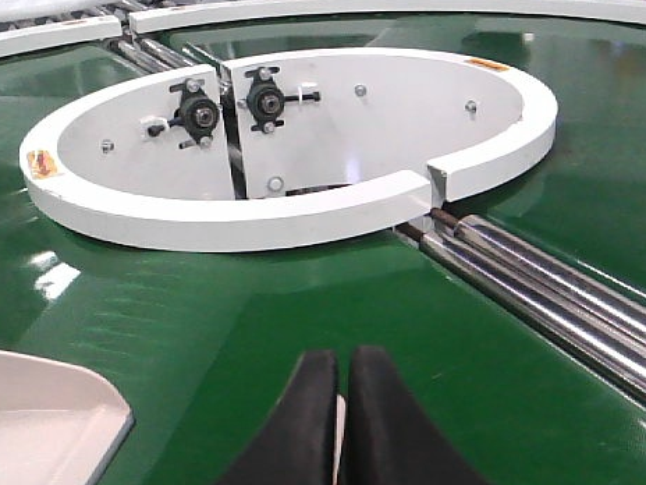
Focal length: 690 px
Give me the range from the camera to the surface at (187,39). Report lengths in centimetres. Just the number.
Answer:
145.2
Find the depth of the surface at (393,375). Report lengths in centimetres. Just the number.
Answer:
11.6
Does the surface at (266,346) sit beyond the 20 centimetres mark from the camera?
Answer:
Yes.
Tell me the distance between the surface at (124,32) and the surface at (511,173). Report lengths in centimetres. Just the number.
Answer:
107.2
